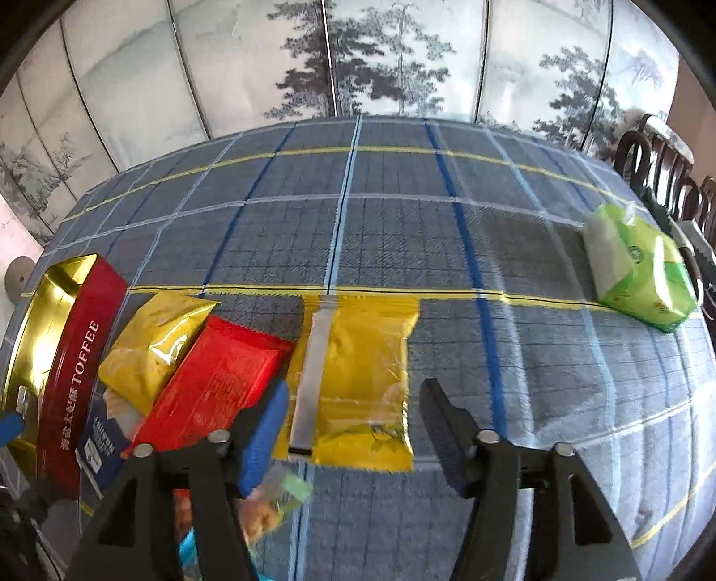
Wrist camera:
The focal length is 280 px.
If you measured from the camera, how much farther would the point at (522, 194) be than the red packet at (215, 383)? Around 10.9 cm
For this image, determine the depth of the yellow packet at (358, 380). Around 13.5 cm
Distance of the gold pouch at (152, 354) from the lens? Around 13.6 cm
